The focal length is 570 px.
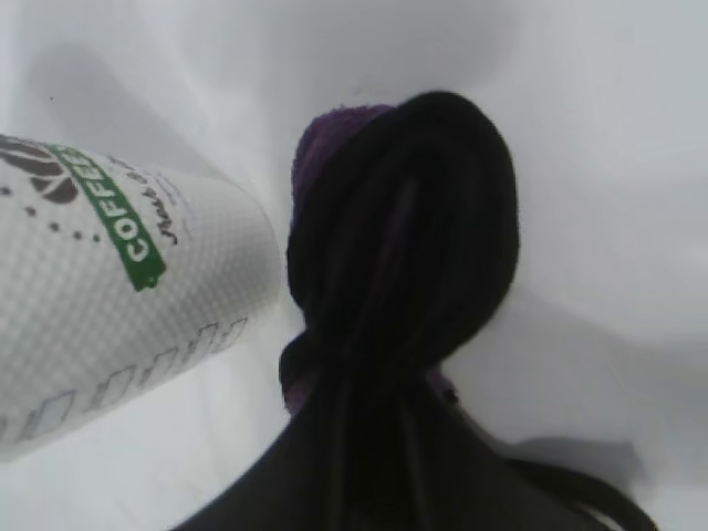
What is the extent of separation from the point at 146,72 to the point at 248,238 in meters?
0.081

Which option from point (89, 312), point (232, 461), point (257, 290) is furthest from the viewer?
point (232, 461)

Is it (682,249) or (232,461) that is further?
(232,461)

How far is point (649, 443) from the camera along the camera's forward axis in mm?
124

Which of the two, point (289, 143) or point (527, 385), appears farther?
point (289, 143)

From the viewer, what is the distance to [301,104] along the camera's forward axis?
16.5 centimetres

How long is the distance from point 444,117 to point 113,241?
0.079 meters

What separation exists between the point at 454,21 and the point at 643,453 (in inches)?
4.28

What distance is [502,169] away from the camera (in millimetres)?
134

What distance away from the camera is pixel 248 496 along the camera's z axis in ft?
0.227

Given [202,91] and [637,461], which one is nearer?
[637,461]

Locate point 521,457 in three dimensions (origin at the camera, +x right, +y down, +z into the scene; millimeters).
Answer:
(40, 50, 138)

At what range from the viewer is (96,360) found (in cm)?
11.5

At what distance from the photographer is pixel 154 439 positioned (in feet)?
0.677

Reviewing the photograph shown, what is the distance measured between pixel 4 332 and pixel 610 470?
4.92 inches

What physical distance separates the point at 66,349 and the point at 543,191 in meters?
0.106

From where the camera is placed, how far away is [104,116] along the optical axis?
21.1 cm

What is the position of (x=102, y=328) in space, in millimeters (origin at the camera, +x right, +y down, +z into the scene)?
(-51, 15, 115)

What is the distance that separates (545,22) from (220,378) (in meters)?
0.142

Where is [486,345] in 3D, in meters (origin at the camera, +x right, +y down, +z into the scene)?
(0.032, 0.023, 0.141)

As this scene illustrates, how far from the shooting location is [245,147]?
0.177 metres

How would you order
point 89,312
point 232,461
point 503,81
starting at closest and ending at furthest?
1. point 89,312
2. point 503,81
3. point 232,461

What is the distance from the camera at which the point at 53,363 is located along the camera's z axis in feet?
0.345
